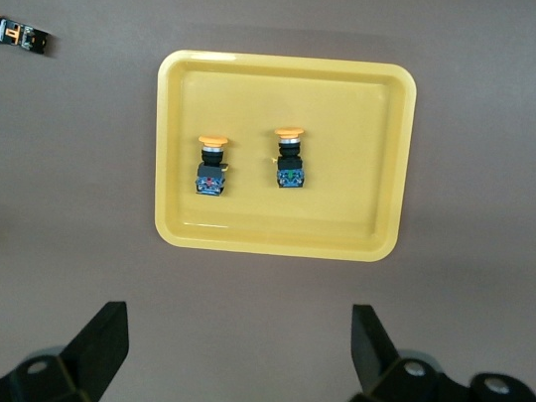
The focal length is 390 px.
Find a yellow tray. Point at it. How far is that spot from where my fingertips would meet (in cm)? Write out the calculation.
Where the fingertips would meet: pixel (244, 314), depth ~ 16.4 cm
Yellow tray: pixel (387, 163), depth ~ 52.5 cm
Ahead = object depth - fingertip depth = 52.5 - 16.4 = 36.1 cm
Right of the fingertips ~ 17.2 cm
Down from the fingertips ~ -7.5 cm
Straight-line distance = sqrt(ahead**2 + right**2 + down**2) = sqrt(36.1**2 + 17.2**2 + (-7.5)**2) = 40.7 cm
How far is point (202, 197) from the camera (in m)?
0.553
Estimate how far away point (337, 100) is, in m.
0.520
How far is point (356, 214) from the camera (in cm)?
54.9
